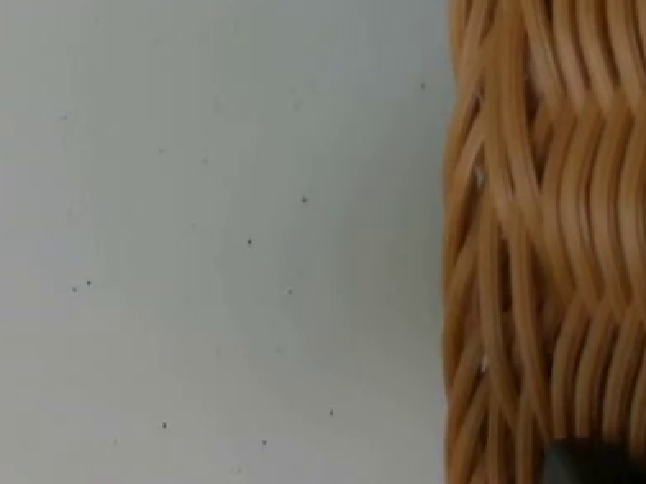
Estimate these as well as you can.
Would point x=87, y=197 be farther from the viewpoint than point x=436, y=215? no
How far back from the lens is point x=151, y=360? approximately 19.3cm
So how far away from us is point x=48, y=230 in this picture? approximately 18.0cm
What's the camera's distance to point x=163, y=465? approximately 19.7cm
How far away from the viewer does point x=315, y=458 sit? approximately 21.3cm
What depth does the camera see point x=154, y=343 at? approximately 19.3cm
